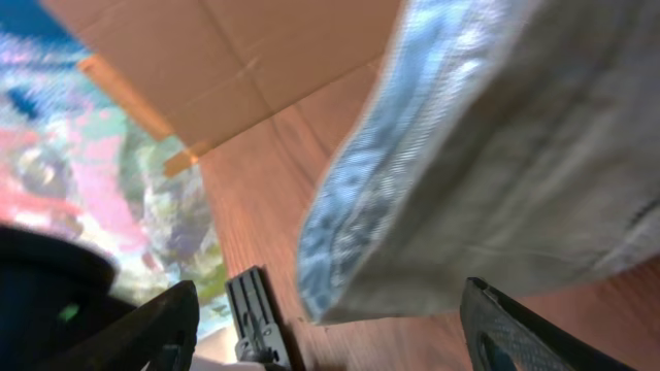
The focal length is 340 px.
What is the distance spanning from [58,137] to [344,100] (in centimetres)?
58.1

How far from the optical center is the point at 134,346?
6.5cm

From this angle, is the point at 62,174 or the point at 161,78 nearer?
the point at 161,78

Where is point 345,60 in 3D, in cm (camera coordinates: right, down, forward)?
(4.5, -28.7, 77.4)

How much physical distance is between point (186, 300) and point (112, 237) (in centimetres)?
93.4

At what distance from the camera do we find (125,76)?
61.2 centimetres

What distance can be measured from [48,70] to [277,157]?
424mm

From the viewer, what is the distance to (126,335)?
6.4cm

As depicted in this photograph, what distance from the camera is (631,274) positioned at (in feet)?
1.329

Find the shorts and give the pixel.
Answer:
(495, 155)

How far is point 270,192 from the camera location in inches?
25.80

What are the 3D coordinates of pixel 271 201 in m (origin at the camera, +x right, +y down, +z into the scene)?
(-0.105, 0.034, 0.641)

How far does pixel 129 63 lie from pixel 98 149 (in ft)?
0.700

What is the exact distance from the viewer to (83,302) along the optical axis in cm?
13.5

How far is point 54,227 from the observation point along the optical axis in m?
0.773

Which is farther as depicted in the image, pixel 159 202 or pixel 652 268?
pixel 159 202

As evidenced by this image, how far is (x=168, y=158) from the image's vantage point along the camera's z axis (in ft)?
2.558

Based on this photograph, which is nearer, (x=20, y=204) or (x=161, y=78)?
(x=161, y=78)
